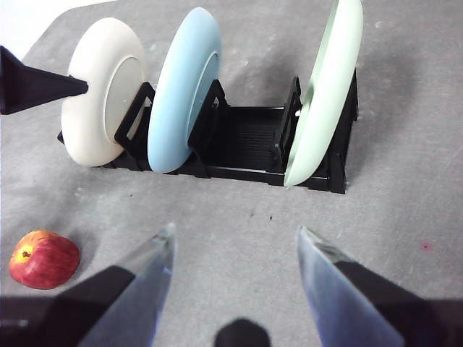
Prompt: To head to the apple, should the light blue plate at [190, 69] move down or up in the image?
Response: down

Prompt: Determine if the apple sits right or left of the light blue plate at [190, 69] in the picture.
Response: left

